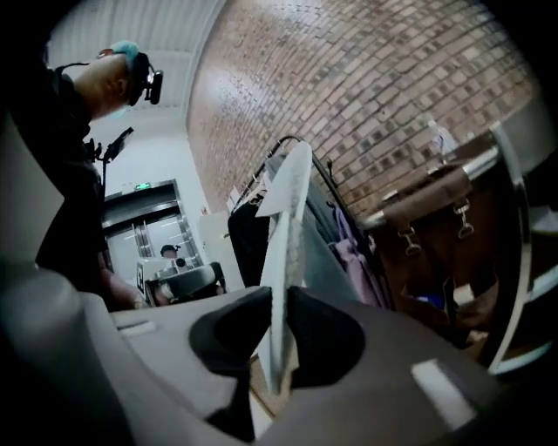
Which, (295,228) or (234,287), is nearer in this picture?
(295,228)

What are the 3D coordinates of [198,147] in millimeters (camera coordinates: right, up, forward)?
(-1684, 1534, 2225)

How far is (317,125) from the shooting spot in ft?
2.06

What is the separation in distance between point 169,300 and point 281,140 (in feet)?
2.30

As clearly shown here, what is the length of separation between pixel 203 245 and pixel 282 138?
6.253ft

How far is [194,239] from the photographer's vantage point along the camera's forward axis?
7.356ft

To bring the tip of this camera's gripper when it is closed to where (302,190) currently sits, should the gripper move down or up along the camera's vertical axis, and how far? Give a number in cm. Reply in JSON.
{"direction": "up", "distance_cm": 8.6}

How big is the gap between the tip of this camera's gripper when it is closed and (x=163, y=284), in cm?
17.5

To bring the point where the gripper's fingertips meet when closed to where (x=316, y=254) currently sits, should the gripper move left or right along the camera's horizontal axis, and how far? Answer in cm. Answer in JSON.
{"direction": "right", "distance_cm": 9.9}

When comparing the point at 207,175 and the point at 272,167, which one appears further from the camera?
the point at 207,175

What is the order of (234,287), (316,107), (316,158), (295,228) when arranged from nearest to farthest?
(295,228)
(316,158)
(316,107)
(234,287)

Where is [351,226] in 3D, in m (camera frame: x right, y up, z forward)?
(0.257, -0.012, 0.445)

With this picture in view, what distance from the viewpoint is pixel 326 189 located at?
0.72m

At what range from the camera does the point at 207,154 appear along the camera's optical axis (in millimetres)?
1934

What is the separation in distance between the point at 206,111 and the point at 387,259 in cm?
278.3

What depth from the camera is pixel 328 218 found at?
50.4 centimetres

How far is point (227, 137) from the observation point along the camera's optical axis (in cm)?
132.3

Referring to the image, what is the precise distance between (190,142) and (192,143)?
0.25 meters

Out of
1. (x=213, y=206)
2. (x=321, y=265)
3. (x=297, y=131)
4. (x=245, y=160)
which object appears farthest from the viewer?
(x=213, y=206)

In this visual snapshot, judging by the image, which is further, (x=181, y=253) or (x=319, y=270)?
(x=181, y=253)

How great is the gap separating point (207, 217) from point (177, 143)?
8.752ft

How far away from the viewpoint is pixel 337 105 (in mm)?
514

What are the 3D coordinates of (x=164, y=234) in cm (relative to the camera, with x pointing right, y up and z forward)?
(-226.0, -23.5, 206.8)

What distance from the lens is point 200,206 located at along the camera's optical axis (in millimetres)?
2494

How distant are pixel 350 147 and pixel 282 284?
2.336ft

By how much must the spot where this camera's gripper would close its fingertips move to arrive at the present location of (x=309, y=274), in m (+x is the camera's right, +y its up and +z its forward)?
(0.088, -0.093, 0.244)

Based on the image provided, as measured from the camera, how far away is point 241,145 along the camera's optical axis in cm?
118.2
